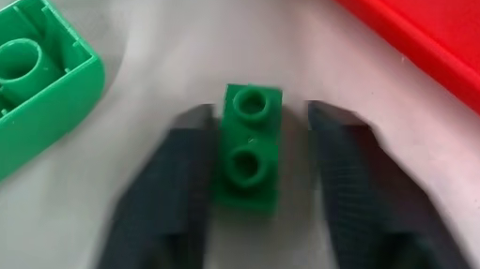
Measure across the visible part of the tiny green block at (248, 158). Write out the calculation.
Physical span ≈ 3.1 cm
Edge pixels: (243, 209), (257, 85)
Apparent span = √((257 - 243)² + (209 - 85)²) = 125 px
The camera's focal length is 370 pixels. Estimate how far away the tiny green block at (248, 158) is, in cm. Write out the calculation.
Depth = focal length · physical span / apparent span = 370 · 3.1 / 125 = 9.2 cm
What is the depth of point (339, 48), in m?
0.116
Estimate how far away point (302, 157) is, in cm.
10.0
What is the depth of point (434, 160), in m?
0.098
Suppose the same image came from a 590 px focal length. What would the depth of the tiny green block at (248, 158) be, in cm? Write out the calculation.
Depth = focal length · physical span / apparent span = 590 · 3.1 / 125 = 14.6 cm
